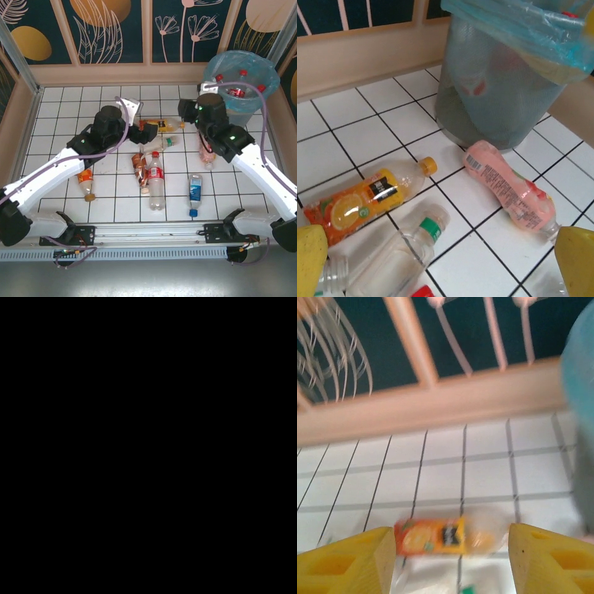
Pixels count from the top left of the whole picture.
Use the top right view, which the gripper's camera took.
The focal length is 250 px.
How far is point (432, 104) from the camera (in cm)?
57.9
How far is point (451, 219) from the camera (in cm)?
40.4
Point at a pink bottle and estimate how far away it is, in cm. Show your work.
Position in the image: (511, 194)
Opposite edges: (501, 205), (525, 178)
Span in the image = √((525 - 501)² + (205 - 178)²) = 36 px
Actual span ≈ 5.8 cm
Distance = focal length · actual span / span in the image = 250 · 5.8 / 36 = 40.3 cm
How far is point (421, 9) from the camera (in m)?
0.584
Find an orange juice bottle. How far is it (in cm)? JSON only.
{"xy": [366, 203], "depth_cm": 33.4}
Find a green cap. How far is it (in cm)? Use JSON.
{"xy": [430, 228], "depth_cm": 33.7}
